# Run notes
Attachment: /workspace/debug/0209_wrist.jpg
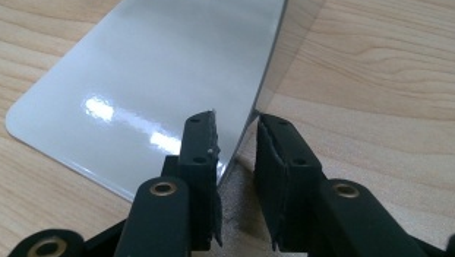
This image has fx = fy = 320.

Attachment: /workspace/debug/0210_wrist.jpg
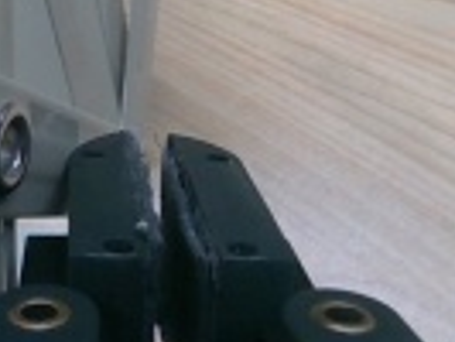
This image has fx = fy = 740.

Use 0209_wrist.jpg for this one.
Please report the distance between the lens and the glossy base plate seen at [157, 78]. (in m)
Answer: 0.131 m
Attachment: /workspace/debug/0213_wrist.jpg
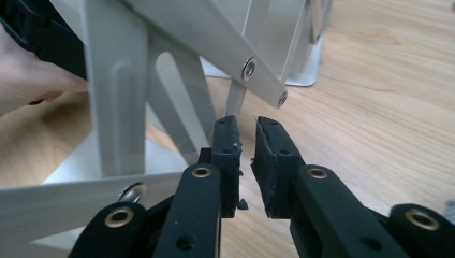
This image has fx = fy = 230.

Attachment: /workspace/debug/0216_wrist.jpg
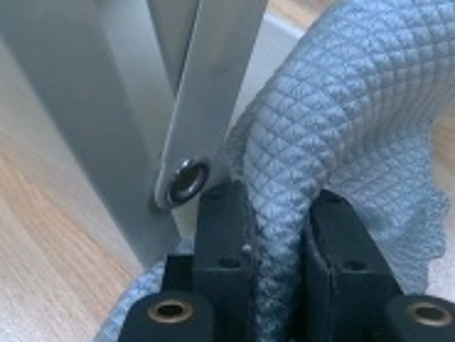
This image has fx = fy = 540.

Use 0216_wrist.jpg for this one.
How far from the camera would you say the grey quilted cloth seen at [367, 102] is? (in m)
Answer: 0.097 m
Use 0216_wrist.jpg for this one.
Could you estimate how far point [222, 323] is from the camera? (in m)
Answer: 0.078 m
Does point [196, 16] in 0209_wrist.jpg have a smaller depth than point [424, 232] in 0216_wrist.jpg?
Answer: No
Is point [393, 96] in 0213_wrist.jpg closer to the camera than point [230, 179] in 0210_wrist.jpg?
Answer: No
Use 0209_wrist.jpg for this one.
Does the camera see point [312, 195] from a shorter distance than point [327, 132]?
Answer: Yes
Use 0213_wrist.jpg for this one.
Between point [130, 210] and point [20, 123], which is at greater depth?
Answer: Point [20, 123]
